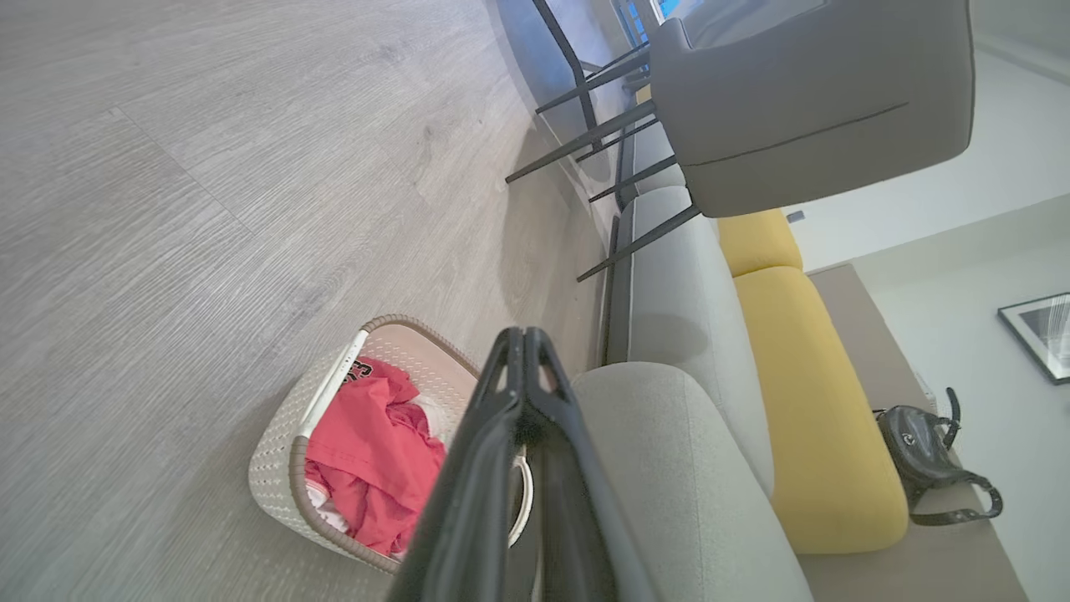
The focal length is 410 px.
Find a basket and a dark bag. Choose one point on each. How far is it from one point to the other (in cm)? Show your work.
Basket: pixel (277, 442), depth ~ 36.0 cm
Dark bag: pixel (919, 451), depth ~ 132.8 cm
Offset in the image plane ~ 161.7 cm
Depth offset = 132.8 - 36.0 = 96.8 cm
Total distance = sqrt(offset in the image plane**2 + depth offset**2) = sqrt(161.7**2 + 96.8**2) = 188.5 cm
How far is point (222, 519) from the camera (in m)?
0.386
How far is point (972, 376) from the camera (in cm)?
164.9
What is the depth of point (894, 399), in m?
1.645
